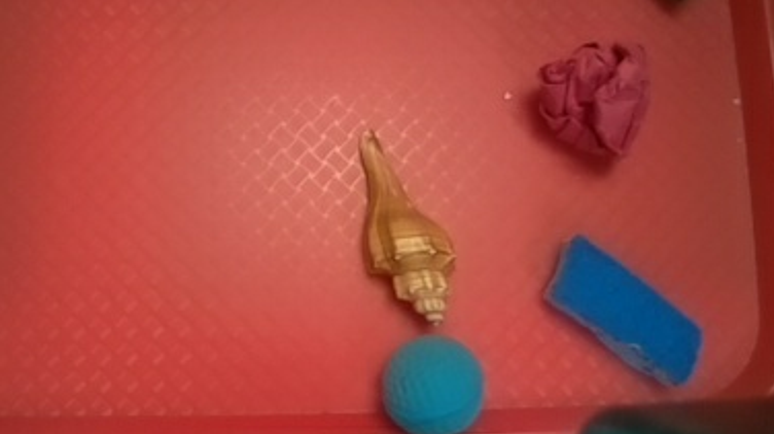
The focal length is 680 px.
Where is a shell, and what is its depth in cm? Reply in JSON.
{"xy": [404, 235], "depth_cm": 27.4}
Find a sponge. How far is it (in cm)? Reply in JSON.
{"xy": [624, 309], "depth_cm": 28.4}
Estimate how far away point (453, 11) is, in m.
0.304
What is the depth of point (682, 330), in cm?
28.3
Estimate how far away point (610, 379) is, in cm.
29.0
